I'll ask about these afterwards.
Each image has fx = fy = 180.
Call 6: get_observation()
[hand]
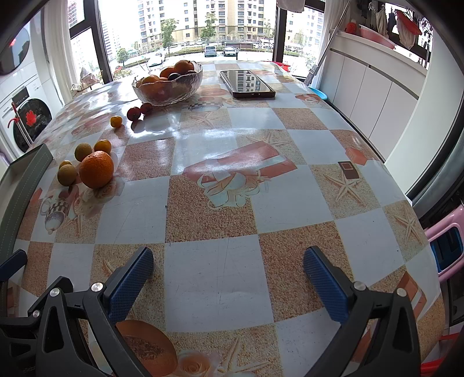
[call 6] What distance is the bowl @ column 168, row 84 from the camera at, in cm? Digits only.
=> 21.0
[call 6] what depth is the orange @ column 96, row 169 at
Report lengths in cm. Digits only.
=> 13.3
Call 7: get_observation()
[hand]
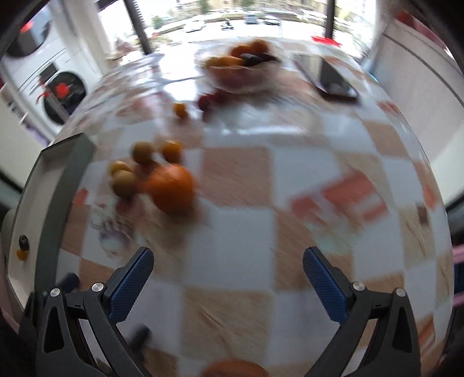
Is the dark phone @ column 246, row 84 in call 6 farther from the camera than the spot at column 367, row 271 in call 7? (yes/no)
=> Yes.
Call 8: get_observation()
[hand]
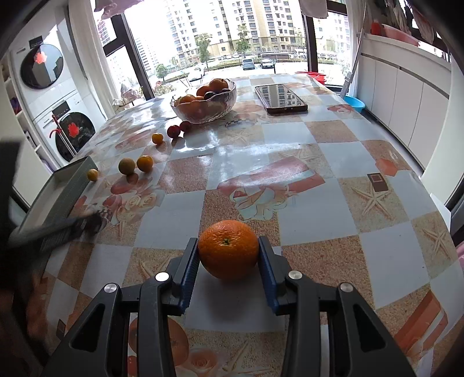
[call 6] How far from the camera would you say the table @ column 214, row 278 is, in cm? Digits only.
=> 10.4
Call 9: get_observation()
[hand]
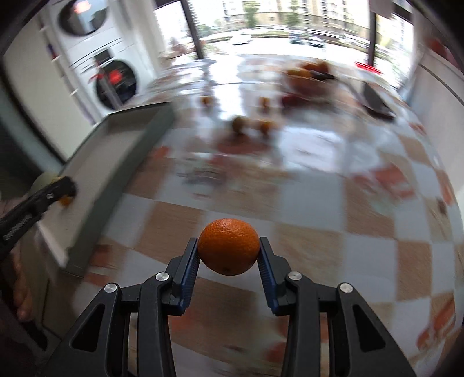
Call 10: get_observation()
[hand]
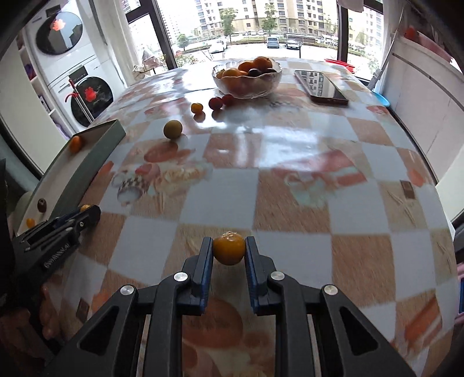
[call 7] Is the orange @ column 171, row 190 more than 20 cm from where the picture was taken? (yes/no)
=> No.
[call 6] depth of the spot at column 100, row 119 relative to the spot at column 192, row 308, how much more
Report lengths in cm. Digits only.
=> 15.6
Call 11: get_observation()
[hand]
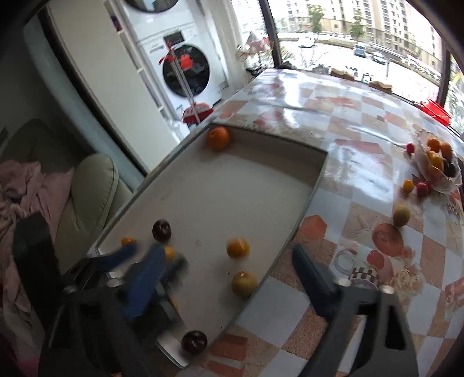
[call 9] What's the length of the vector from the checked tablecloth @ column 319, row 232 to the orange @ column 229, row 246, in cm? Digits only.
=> 8.8
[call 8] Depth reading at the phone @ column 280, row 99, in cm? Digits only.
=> 28.6
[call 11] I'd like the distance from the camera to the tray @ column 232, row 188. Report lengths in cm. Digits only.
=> 24.1
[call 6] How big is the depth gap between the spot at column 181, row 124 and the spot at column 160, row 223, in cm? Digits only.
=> 8.0
